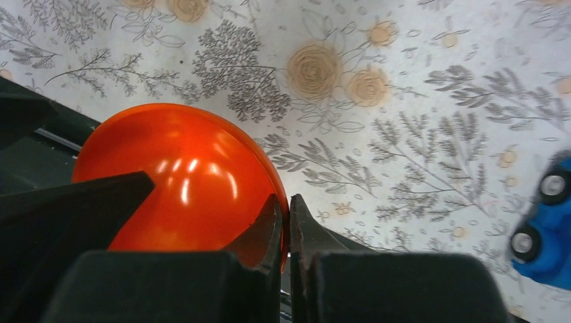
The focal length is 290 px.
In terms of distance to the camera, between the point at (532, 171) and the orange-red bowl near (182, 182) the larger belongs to the point at (532, 171).
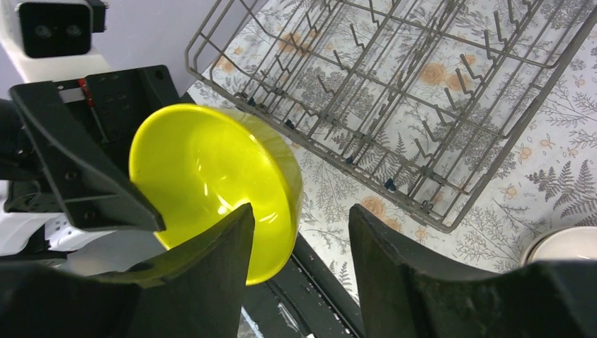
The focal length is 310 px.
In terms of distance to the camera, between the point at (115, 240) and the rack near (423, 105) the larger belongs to the point at (115, 240).
